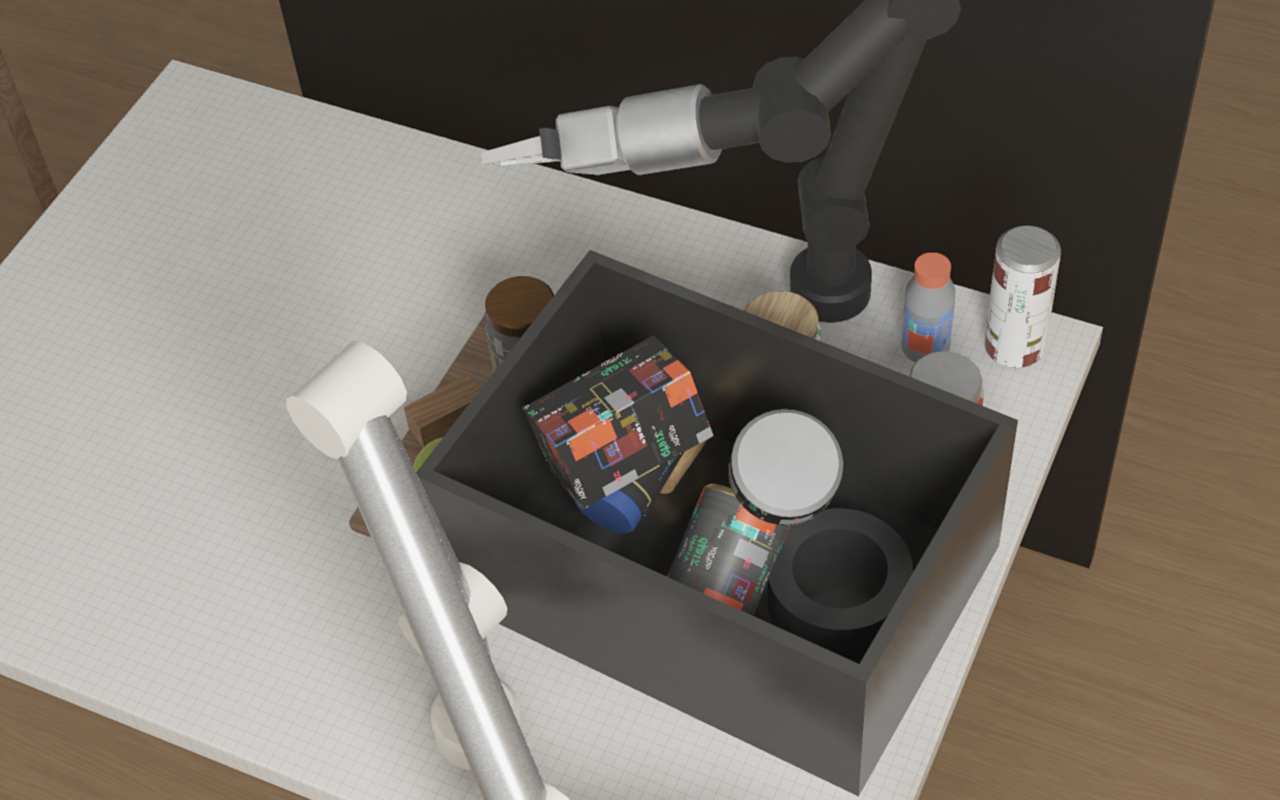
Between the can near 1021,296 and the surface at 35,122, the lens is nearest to the can near 1021,296.
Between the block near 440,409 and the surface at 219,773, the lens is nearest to the block near 440,409.
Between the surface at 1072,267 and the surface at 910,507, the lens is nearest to the surface at 910,507.
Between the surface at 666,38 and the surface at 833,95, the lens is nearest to the surface at 833,95.
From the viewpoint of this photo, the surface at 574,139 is 164 centimetres away.
